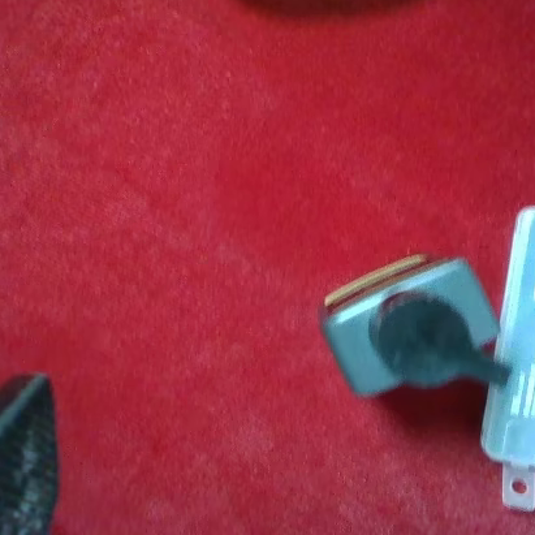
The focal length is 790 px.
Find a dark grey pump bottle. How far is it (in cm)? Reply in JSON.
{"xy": [406, 327], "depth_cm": 26.8}
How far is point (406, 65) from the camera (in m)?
0.40
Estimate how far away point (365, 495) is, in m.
0.41
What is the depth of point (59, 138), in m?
0.41
